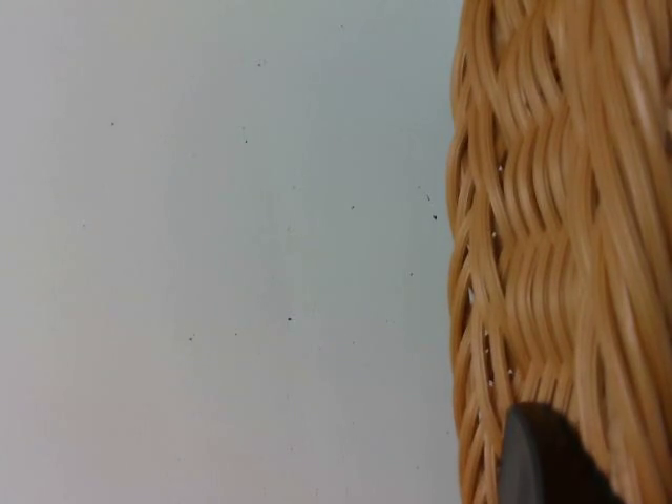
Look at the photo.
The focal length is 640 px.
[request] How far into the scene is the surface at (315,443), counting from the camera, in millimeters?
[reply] 284 millimeters
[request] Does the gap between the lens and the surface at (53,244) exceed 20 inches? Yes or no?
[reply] No
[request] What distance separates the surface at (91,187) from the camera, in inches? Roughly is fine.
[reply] 11 inches
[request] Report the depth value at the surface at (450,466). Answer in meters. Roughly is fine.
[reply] 0.31 meters
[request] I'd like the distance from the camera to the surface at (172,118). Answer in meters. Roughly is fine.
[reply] 0.29 meters
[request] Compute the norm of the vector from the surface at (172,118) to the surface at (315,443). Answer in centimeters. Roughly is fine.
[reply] 16 centimeters
